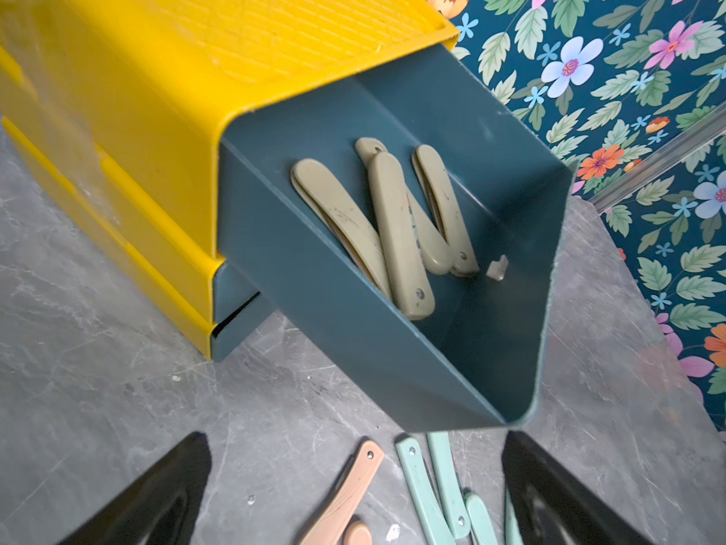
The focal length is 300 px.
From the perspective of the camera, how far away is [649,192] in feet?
2.296

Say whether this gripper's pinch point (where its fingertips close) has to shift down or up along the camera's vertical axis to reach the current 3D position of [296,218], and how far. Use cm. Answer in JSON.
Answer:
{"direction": "up", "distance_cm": 6.6}

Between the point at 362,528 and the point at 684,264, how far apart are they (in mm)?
805

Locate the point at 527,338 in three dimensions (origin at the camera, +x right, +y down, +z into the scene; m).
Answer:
(0.061, 0.023, 0.113)

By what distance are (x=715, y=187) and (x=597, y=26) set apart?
41.7 centimetres

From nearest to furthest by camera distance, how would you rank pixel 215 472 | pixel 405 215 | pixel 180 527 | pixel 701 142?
pixel 180 527 < pixel 405 215 < pixel 215 472 < pixel 701 142

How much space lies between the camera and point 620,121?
1.979 ft

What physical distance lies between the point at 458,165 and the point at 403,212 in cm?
9.3

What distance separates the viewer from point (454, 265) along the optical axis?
0.193 meters

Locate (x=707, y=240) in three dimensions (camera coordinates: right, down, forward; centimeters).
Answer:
(68.6, -6.0, 60.5)

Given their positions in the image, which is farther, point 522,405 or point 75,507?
point 75,507

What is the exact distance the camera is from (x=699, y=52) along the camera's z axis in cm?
50.7

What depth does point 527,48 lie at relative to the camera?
478 millimetres

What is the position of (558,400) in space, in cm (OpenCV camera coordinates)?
(25.7, 15.7, 39.8)

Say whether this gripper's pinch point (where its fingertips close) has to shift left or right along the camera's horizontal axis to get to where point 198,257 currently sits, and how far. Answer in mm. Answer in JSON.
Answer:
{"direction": "left", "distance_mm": 77}

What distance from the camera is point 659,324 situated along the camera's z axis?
2.160 feet

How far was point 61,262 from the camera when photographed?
24.4 centimetres

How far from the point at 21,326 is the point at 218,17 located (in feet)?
0.841

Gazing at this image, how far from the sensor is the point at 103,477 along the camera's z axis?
19.8 cm

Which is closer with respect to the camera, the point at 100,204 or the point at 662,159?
the point at 100,204

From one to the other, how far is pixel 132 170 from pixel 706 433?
816 mm

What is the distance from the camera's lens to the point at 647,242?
0.692 meters

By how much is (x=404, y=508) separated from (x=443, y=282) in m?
0.200

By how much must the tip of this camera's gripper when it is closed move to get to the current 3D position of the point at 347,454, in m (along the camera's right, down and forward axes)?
(-0.013, 0.097, 0.168)

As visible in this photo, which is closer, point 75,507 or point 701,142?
point 75,507

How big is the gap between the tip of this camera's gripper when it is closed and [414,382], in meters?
0.027

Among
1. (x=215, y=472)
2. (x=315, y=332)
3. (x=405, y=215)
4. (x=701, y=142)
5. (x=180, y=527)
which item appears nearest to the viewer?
(x=180, y=527)
